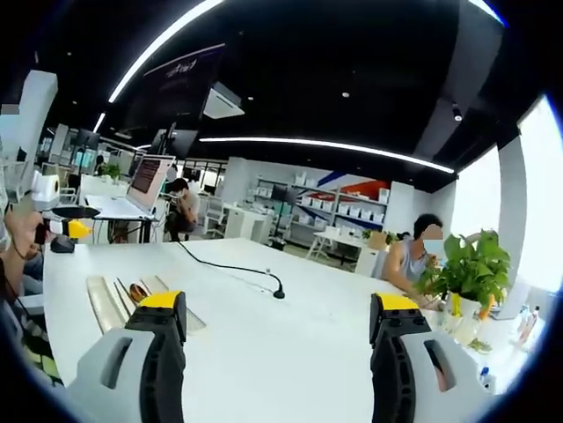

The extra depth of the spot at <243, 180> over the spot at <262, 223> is 5.5 ft.
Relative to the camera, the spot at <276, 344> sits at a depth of 1.0 ft.
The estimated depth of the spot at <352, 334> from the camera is 1.2 ft.
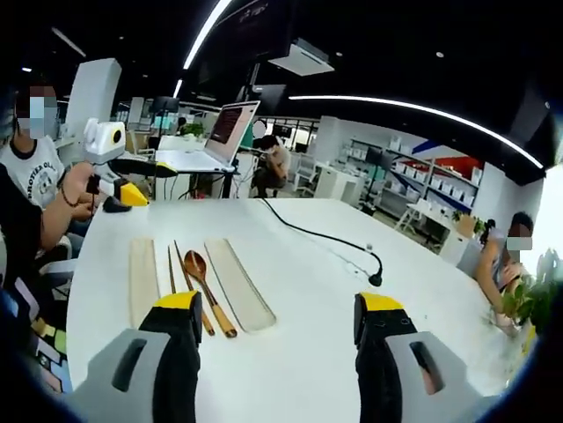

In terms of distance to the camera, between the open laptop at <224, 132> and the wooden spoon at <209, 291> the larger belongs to the open laptop.
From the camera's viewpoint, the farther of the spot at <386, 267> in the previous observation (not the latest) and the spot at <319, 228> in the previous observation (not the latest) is the spot at <319, 228> in the previous observation (not the latest).
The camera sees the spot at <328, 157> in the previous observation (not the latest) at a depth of 15.7 ft.
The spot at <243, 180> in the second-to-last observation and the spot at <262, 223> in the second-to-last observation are 7.2 ft apart.
